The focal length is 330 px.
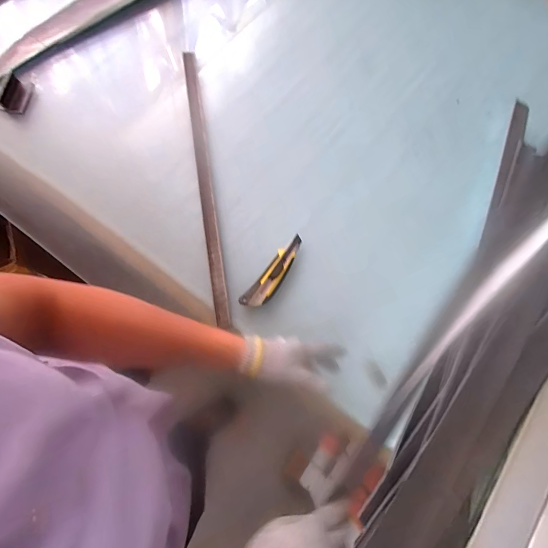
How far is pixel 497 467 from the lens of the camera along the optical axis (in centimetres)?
54.5

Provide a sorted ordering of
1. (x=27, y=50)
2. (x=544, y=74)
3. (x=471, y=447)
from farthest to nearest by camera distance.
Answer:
1. (x=544, y=74)
2. (x=27, y=50)
3. (x=471, y=447)

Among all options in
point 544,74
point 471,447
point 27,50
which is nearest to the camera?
point 471,447

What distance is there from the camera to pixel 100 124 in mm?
764

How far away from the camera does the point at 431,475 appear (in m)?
0.53

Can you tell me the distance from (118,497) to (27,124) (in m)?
0.76

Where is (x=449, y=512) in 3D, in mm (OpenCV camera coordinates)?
(267, 363, 500)

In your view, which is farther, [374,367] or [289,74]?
[289,74]

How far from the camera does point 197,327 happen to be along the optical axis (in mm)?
409

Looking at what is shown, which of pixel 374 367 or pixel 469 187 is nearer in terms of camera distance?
pixel 374 367

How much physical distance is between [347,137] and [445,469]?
0.65m

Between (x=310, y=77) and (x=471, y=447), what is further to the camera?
(x=310, y=77)

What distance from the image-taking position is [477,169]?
708 millimetres

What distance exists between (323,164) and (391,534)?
665mm

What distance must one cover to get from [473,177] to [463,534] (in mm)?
649

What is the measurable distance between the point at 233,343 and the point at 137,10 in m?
0.81

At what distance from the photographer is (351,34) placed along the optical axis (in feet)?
2.63

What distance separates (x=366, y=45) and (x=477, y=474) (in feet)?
3.01

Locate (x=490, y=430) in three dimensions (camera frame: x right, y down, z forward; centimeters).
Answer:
(35.4, 25.6, 53.8)

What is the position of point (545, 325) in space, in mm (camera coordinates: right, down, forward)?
(499, 95, 603)

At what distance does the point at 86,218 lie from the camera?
0.63 meters

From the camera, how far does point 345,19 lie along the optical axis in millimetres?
820

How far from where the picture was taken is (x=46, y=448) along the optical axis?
22.6cm
